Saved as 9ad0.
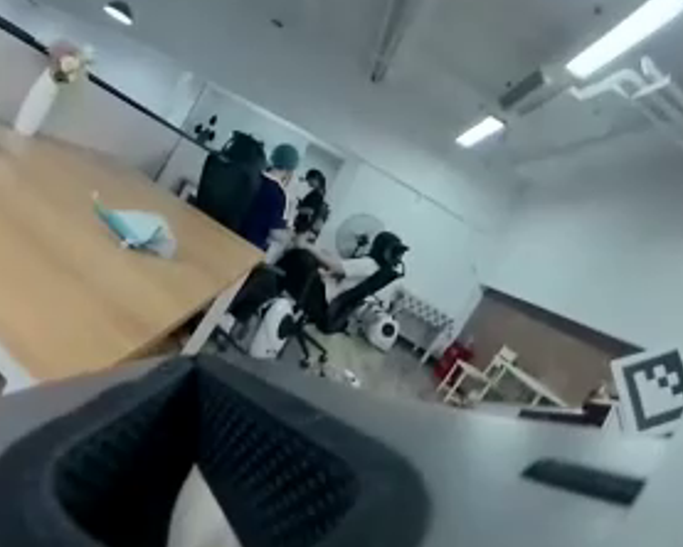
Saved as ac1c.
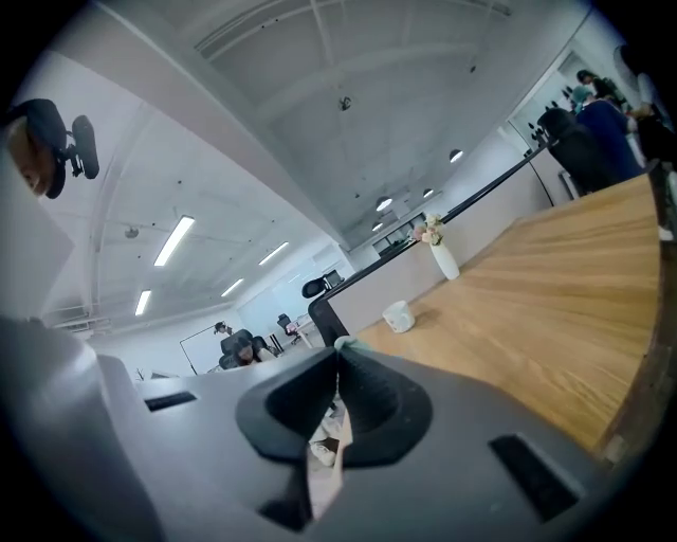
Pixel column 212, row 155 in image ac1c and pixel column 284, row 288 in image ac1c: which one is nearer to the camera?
pixel column 212, row 155 in image ac1c
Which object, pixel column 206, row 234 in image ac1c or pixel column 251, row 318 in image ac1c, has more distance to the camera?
pixel column 251, row 318 in image ac1c
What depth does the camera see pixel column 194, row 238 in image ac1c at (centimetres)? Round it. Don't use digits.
two hundred ninety-one centimetres
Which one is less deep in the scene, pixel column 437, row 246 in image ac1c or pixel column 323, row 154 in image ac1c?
pixel column 437, row 246 in image ac1c
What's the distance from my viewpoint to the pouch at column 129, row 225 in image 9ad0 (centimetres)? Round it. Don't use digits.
fifty-six centimetres
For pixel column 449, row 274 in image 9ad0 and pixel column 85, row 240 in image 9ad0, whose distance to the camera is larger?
pixel column 449, row 274 in image 9ad0
